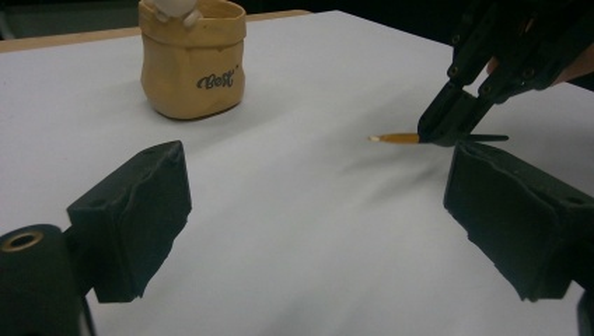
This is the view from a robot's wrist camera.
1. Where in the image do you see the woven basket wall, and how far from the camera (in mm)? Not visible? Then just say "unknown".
unknown
2. Estimate the distance from the camera to pixel <157, 118>.
247 millimeters
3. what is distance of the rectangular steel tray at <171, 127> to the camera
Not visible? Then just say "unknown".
unknown
4. At which pixel can you see the tan pot, and how far away, in mm? Not visible? Then just say "unknown".
<192, 59>, 217 millimeters
